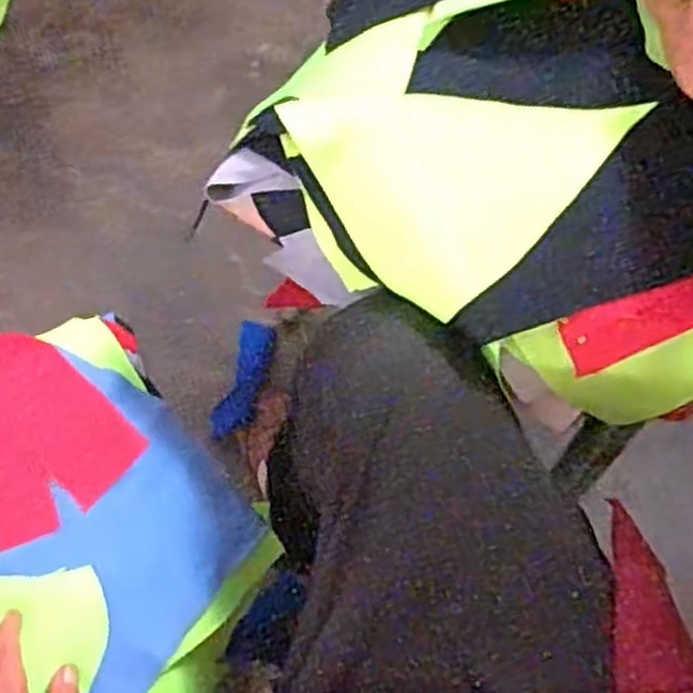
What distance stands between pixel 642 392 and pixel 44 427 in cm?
41.0

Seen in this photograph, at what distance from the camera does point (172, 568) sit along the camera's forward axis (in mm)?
591

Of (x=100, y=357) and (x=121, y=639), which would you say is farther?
(x=100, y=357)

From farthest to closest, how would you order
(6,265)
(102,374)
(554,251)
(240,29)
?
(240,29), (6,265), (102,374), (554,251)

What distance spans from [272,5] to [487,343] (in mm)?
826

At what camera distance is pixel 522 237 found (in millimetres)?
500

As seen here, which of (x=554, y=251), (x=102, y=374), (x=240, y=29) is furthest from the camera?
(x=240, y=29)

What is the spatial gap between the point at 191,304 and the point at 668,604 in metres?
0.662

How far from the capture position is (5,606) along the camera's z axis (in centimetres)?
56.6

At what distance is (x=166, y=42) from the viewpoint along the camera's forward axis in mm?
1105

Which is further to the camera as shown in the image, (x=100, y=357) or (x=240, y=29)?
(x=240, y=29)

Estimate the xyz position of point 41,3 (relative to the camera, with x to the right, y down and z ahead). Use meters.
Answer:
(-0.433, -0.487, 1.130)

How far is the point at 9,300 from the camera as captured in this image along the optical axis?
981 mm

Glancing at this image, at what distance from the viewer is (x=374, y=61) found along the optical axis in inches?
21.07

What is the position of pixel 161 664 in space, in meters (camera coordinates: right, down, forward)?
(-0.126, 0.213, 0.567)

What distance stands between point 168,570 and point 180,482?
0.062m

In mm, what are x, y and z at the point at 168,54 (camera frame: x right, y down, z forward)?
(-241, -395, 1098)

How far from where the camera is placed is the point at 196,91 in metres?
1.069

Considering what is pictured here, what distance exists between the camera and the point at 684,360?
555mm

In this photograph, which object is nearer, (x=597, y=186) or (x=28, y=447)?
(x=597, y=186)

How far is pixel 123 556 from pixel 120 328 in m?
0.196

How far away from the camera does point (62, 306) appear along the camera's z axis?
3.273 ft

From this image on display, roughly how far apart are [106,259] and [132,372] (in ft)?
1.374
